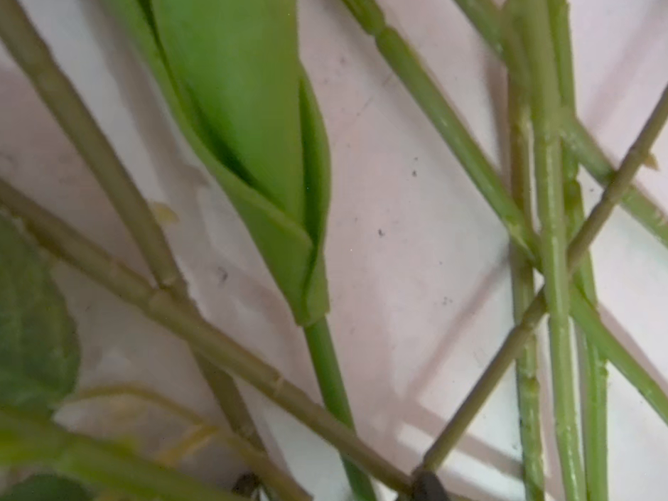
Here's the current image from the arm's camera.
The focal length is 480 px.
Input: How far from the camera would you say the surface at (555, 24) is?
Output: 107 mm.
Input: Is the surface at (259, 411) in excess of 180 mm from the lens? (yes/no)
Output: No.
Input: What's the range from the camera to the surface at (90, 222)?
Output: 76 mm.
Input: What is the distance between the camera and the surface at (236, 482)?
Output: 93 mm.
